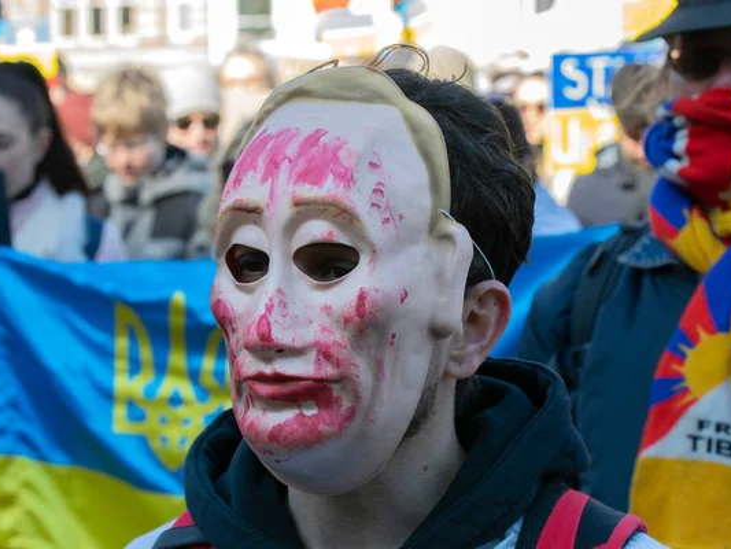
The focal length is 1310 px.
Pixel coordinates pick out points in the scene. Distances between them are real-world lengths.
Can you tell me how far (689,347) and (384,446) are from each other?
1.28 metres

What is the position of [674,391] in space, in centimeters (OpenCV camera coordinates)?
(66, 25, 283)

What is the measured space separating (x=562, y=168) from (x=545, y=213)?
10.0ft

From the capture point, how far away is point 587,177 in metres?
5.52

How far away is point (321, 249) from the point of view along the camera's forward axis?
175cm

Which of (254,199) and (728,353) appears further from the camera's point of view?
(728,353)

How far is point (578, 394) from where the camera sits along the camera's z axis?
9.64 ft

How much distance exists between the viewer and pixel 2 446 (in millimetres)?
4115

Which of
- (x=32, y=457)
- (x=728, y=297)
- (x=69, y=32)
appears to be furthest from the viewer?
(x=69, y=32)

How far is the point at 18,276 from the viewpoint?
4314mm

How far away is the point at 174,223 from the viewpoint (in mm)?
5521

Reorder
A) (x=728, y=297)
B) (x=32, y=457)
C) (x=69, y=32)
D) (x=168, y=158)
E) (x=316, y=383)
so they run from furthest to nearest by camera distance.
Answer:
(x=69, y=32) → (x=168, y=158) → (x=32, y=457) → (x=728, y=297) → (x=316, y=383)

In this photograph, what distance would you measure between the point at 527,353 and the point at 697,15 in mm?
861

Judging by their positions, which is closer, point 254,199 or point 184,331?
point 254,199

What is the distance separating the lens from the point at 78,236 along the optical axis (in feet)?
15.4

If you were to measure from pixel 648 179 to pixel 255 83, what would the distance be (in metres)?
3.93

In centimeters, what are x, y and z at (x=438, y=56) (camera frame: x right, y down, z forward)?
(20, -61, 368)

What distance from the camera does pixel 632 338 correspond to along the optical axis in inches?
114

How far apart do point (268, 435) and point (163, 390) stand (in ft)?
8.31

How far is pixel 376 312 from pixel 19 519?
8.73 ft

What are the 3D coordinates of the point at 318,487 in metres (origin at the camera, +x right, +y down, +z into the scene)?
(-0.06, 0.28, 1.74)

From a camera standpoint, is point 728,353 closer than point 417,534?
No

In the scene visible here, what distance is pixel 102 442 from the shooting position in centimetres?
415
